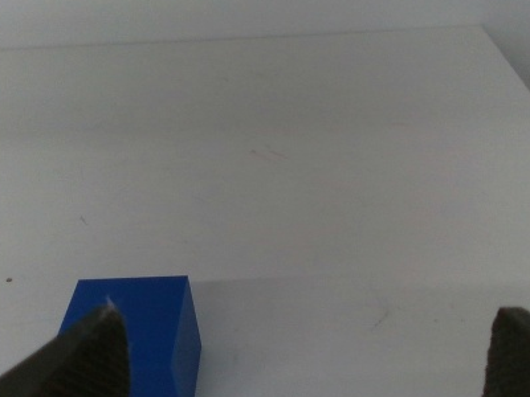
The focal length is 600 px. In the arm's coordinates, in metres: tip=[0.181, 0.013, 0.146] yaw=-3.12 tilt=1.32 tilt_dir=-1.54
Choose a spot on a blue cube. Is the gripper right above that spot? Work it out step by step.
Blue cube: pixel (151, 299)
Going straight down, the gripper lands: below the picture
Error right in the picture ≈ -0.067 m
Error up in the picture ≈ 0.112 m
Picture right, in the arm's axes = (cos(yaw), sin(yaw)) = (cos(-3.12), sin(-3.12)) = (-1.000, -0.022)
Picture up, in the arm's axes = (-sin(yaw), cos(yaw)) = (0.022, -1.000)
Move = error right * picture right + error up * picture up = -0.067 * (-1.000, -0.022) + 0.112 * (0.022, -1.000) = (0.069, -0.111) m
New position = tip + move = (0.181, 0.013) + (0.069, -0.111) = (0.250, -0.098) m
Length of the move = sqrt(0.069^2 + (-0.111)^2) = 0.131 m
Lined up (within 0.02 m)? 0.131 >= 0.02, so no
